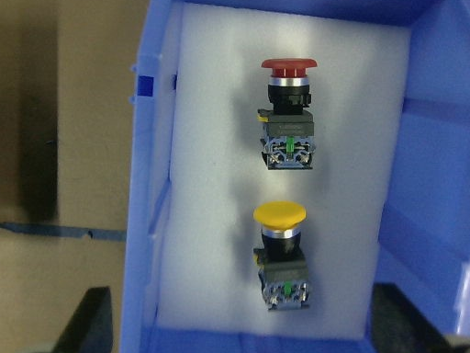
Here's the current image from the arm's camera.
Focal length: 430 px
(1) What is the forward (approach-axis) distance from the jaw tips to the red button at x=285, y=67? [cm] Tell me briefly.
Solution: 14.0 cm ahead.
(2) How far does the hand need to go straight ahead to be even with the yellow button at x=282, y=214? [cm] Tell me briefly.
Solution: 15.5 cm ahead.
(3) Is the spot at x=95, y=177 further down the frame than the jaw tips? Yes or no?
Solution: No.
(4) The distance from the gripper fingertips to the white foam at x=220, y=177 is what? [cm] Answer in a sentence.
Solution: Distance is 17.8 cm.
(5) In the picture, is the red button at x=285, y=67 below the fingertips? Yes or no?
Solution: No.
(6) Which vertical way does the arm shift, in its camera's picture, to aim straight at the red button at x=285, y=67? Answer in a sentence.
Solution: Camera frame says up.
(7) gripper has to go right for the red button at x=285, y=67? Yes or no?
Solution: yes
